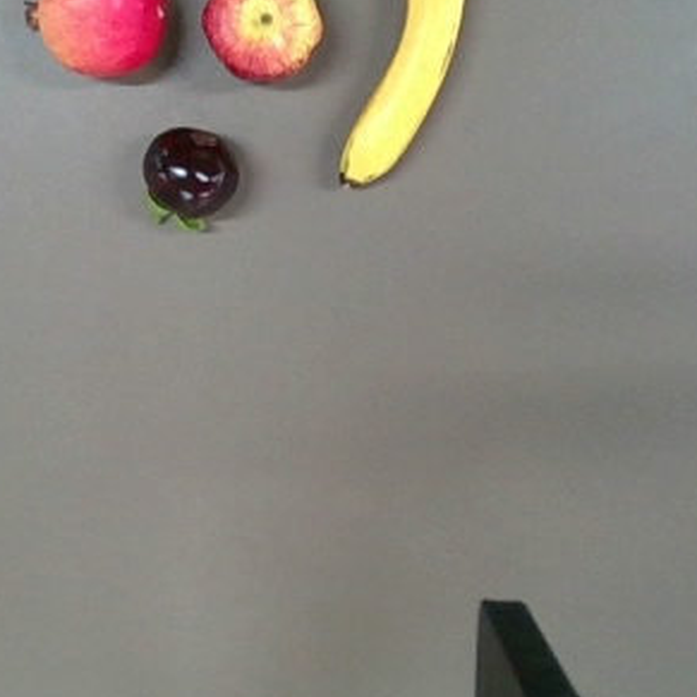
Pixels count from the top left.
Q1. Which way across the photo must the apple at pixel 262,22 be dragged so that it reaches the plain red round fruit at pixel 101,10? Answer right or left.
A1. left

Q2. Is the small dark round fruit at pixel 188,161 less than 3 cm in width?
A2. nope

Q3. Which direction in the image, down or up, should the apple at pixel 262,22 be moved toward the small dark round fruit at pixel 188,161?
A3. down

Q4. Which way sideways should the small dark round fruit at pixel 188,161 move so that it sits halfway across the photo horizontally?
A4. right

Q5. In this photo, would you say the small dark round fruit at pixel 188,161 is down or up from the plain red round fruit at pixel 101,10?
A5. down

